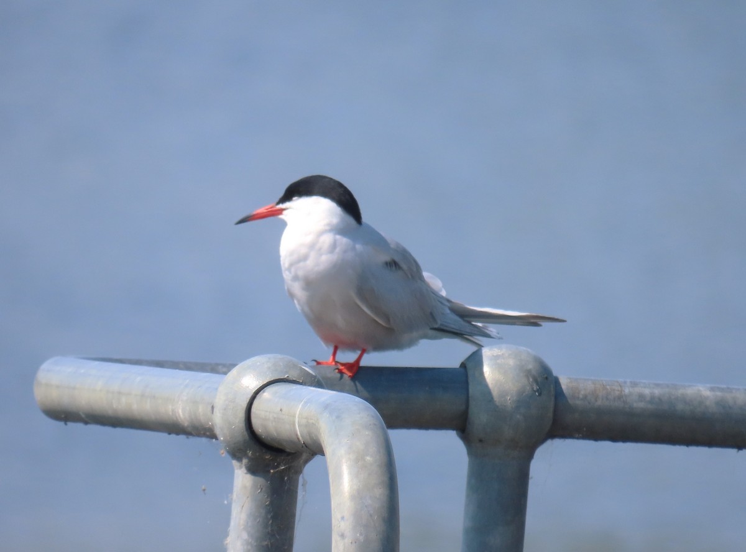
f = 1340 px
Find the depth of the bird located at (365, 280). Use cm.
I'd estimate 101.6 centimeters.

